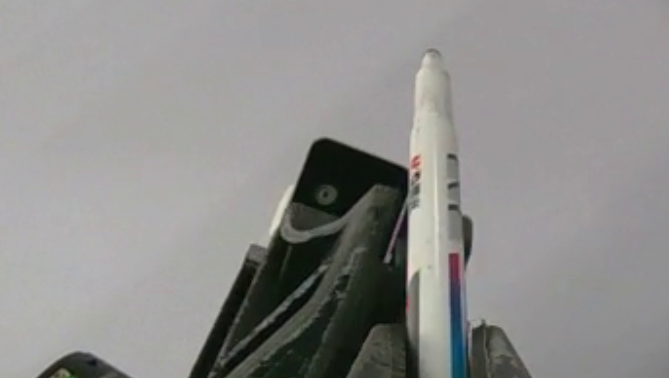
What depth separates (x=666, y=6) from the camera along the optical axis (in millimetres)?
873

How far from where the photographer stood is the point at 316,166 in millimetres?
320

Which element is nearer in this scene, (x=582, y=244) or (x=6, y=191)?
(x=6, y=191)

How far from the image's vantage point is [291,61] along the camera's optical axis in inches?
31.46

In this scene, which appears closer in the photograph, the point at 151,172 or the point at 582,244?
the point at 151,172

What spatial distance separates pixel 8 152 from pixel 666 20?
0.655 m

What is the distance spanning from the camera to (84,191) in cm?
75.8

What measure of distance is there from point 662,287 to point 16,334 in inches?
24.43

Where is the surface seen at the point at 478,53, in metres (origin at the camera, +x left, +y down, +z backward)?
(-0.145, -0.134, -0.831)

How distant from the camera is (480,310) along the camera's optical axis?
32.00 inches

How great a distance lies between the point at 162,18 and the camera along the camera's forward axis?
2.565ft

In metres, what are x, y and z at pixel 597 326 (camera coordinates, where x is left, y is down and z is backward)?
(-0.272, 0.141, -0.830)

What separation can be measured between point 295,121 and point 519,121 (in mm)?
224

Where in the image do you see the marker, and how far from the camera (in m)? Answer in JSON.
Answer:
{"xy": [437, 209], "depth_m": 0.153}

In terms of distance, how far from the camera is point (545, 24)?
84.6 cm

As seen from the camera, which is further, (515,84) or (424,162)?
(515,84)

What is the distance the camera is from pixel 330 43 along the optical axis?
807 millimetres

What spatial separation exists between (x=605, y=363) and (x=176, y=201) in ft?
1.484
